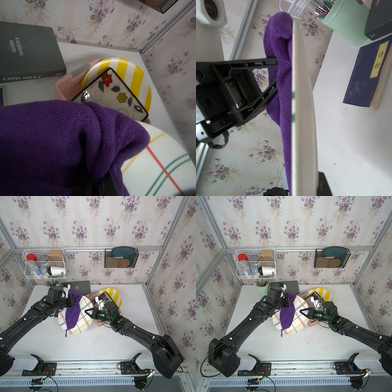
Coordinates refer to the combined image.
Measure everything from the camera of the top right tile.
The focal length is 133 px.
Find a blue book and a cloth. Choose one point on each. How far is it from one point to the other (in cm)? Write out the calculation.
Blue book: pixel (370, 73), depth ≈ 37.9 cm
Cloth: pixel (283, 88), depth ≈ 13.8 cm
Gap in the image plane ≈ 21.1 cm
Depth gap = 37.9 - 13.8 = 24.1 cm
Total distance = √(gap in the image plane² + depth gap²) = √(21.1² + 24.1²) = 32.0 cm
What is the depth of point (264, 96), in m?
0.143
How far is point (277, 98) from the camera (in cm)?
14.4
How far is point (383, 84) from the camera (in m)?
0.334
